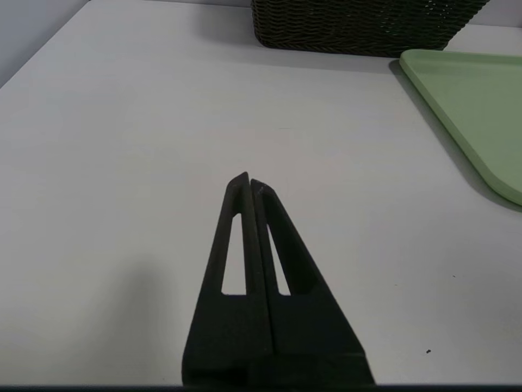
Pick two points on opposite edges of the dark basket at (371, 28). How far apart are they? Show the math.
Physical size: about 23.8 cm
Edge pixels: (254, 28), (460, 28)
Size in the image = 460 - 254 = 206 px
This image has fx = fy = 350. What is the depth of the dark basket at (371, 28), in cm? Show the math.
Distance = focal length * physical size / size in the image = 350 * 23.8 / 206 = 40.4 cm
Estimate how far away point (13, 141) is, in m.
0.285
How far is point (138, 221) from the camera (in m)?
0.231
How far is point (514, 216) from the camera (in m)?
0.250
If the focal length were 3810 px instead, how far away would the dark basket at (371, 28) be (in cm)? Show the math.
Distance = focal length * physical size / size in the image = 3810 * 23.8 / 206 = 440.2 cm
